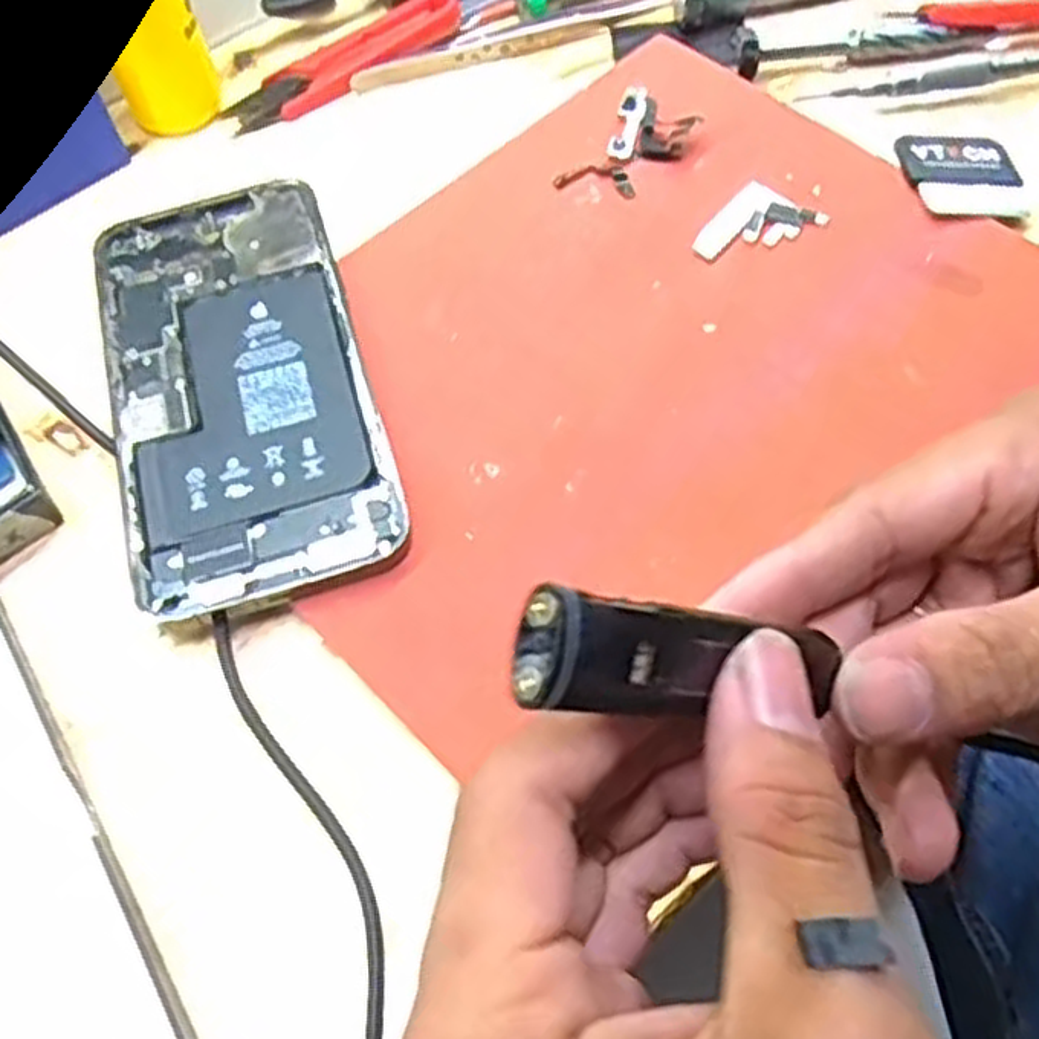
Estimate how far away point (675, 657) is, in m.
0.158
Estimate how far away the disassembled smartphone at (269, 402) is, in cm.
32.0
